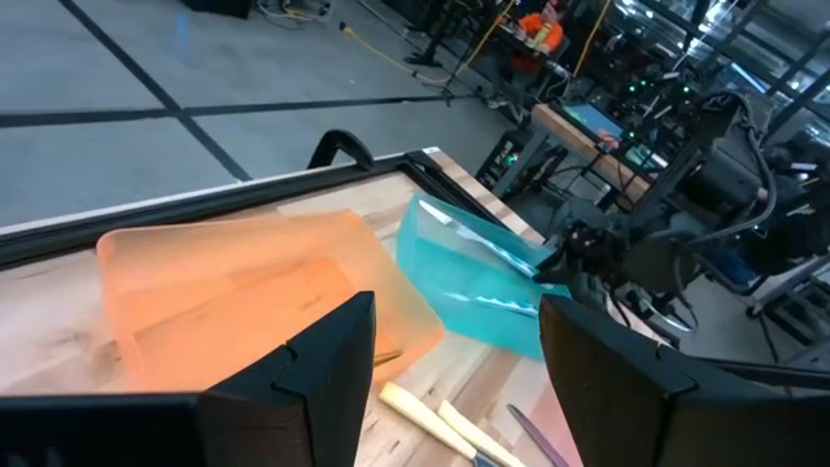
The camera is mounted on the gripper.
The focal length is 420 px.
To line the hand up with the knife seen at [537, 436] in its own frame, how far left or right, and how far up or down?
The gripper should go 12.1cm right and 31.2cm down.
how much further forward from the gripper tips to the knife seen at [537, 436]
Estimated 26.6cm.
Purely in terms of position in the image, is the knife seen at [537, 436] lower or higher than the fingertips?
In the image, the knife seen at [537, 436] appears lower than the fingertips.
